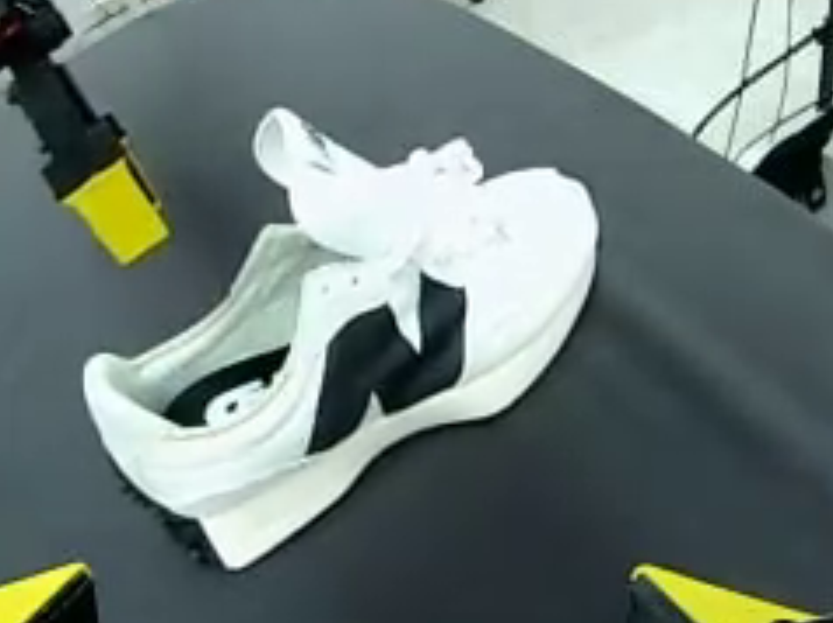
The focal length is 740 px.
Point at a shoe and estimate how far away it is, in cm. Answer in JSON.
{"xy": [414, 299], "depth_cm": 34.9}
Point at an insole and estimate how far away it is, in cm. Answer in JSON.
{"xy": [225, 390], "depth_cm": 36.6}
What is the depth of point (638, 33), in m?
2.082
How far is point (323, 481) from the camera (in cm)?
35.4
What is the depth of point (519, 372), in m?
0.376
